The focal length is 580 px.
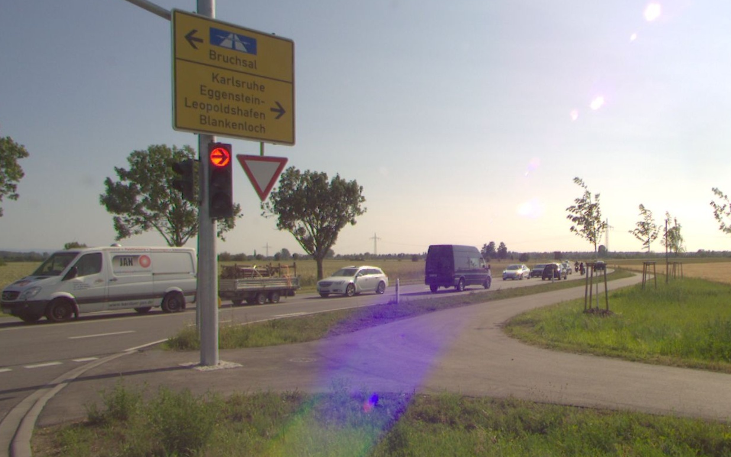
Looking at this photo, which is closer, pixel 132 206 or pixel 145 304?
pixel 145 304

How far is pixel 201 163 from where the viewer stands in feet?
132

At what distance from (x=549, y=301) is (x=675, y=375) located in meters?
18.1

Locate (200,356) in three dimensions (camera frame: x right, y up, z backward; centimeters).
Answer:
(-284, -217, -1050)

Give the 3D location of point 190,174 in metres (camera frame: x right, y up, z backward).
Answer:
(-11.16, 3.26, -39.83)

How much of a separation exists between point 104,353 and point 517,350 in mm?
7870

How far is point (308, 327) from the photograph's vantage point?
1546cm

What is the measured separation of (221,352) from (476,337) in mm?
6162

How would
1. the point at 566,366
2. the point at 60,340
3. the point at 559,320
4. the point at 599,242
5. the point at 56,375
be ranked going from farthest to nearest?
the point at 599,242
the point at 559,320
the point at 60,340
the point at 566,366
the point at 56,375

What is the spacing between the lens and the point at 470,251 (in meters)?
33.4

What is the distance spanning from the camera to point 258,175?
33.0 feet

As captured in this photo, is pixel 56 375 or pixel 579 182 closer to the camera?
pixel 56 375

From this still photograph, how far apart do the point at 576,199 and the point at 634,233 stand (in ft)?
43.5

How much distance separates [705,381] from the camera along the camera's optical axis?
27.5 feet

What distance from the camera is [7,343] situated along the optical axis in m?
13.1

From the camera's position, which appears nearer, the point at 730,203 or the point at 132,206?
the point at 730,203

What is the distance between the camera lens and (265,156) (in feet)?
33.3

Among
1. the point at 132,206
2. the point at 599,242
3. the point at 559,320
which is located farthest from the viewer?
the point at 132,206

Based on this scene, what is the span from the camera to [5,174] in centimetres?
3238

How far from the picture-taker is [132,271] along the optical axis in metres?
20.5

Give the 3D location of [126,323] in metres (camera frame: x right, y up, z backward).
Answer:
(-6.74, -2.62, -17.55)

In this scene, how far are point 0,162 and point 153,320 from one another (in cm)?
1809

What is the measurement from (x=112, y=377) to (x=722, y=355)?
1041 centimetres
